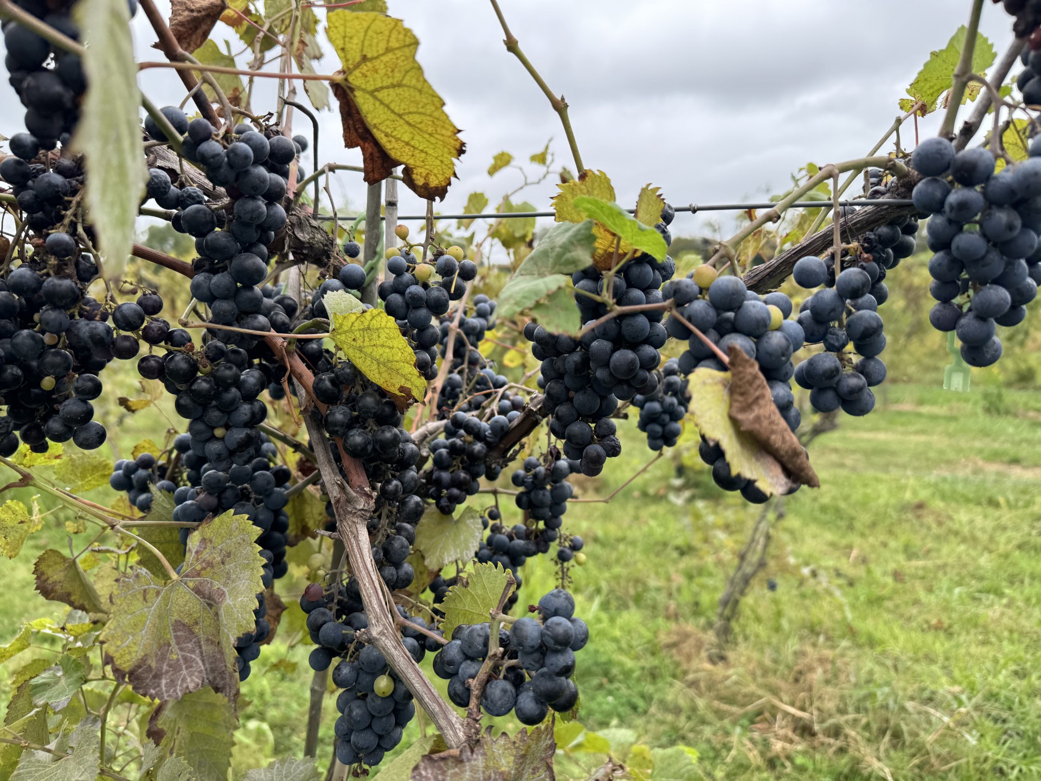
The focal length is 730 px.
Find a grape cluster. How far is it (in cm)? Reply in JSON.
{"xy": [362, 672], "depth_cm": 41.1}
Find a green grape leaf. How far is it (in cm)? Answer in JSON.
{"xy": [187, 614], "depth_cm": 38.5}
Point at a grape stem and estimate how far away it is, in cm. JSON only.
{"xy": [370, 580], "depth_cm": 37.4}
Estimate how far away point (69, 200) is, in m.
0.348
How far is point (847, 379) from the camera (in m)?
0.343
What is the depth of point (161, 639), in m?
0.378
